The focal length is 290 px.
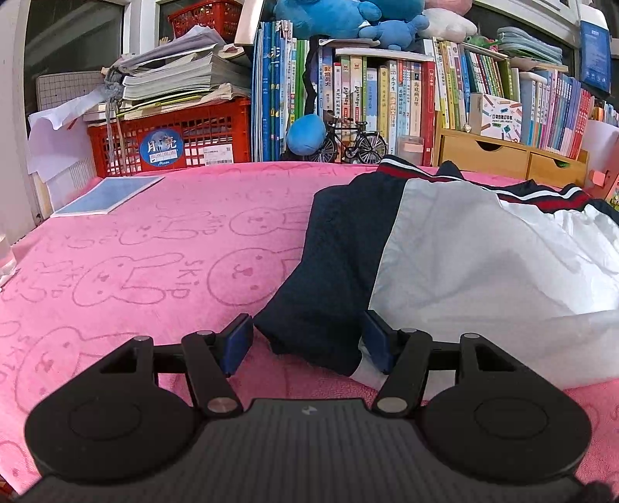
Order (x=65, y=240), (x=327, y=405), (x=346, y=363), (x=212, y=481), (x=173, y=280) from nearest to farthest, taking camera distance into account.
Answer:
1. (x=212, y=481)
2. (x=327, y=405)
3. (x=346, y=363)
4. (x=173, y=280)
5. (x=65, y=240)

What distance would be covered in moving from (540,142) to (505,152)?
0.459 ft

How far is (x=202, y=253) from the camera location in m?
0.242

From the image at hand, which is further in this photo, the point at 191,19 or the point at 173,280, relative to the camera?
the point at 191,19

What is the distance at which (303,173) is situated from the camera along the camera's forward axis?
46.4cm

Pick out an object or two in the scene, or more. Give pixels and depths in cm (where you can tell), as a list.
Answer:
- toy bicycle (354, 141): 53.4 cm
- white shirt (464, 263)
- pink rabbit-print towel (135, 271): 21.5 cm
- red crate (170, 135): 47.8 cm
- wooden drawer box (502, 153): 49.1 cm
- blue notebook (108, 194): 42.3 cm

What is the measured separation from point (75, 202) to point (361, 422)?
1.884ft

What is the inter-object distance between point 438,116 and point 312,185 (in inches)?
12.36

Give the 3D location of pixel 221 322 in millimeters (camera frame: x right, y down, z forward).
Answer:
(-54, 44, 169)

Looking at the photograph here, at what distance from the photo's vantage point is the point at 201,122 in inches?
18.37

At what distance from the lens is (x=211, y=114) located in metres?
0.457

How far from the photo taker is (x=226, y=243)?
0.841 feet

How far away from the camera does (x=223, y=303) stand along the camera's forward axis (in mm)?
184

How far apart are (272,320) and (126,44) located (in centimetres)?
83.3

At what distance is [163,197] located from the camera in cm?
38.3

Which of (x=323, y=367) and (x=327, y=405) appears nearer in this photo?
(x=327, y=405)

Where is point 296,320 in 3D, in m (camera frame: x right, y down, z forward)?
(-0.006, 0.034, 0.139)

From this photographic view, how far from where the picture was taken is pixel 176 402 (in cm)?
5.6
